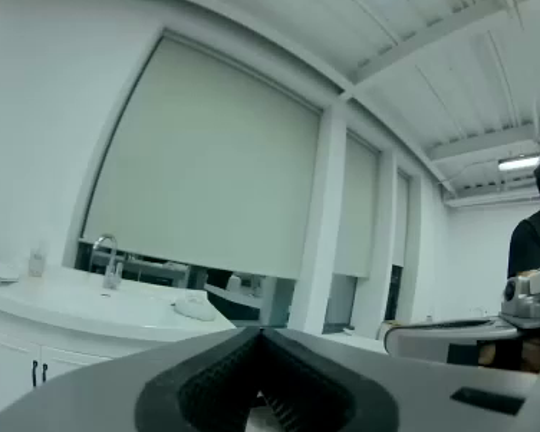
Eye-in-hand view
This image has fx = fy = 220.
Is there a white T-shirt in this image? no
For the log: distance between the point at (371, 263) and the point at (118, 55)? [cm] 222.2cm
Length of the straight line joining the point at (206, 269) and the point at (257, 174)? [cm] 60.9cm
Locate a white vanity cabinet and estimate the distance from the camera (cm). (68, 330), 43.8cm
